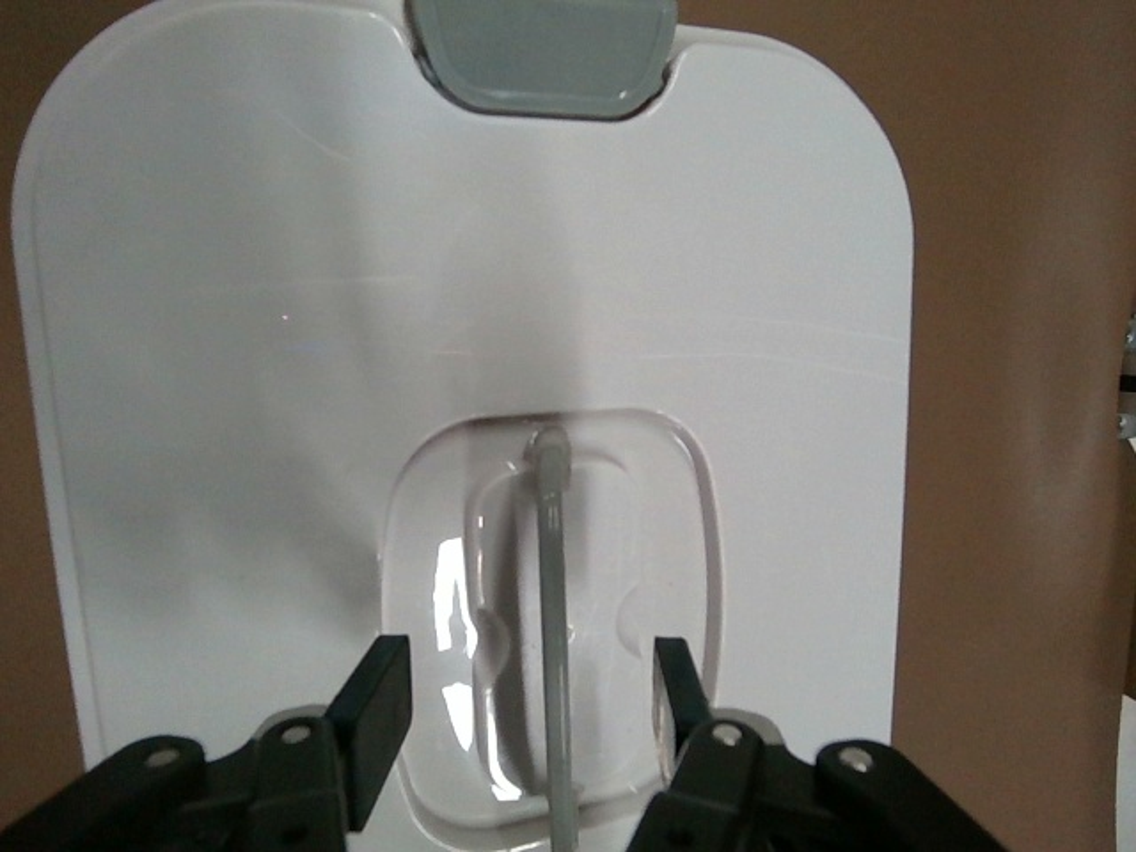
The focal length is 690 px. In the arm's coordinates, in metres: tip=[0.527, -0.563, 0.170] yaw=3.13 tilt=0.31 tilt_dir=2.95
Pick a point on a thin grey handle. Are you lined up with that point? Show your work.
Thin grey handle: at (554, 622)
Spot straight below the gripper: (505, 644)
Error right in the image ≈ 0.012 m
Error up in the image ≈ 0.008 m
Image right, in the arm's axes = (cos(yaw), sin(yaw)) = (cos(3.13), sin(3.13)) = (-1.000, 0.012)
Image up, in the arm's axes = (-sin(yaw), cos(yaw)) = (-0.012, -1.000)
Move = error right · image right + error up · image up = 0.012 · (-1.000, 0.012) + 0.008 · (-0.012, -1.000) = (-0.012, -0.008) m
Target = tip + move = (0.527, -0.563) + (-0.012, -0.008) = (0.515, -0.571) m
Length of the move = √((-0.012)² + (-0.008)²) = 0.014 m
Lined up (within 0.02 m)? 0.014 < 0.02, so yes
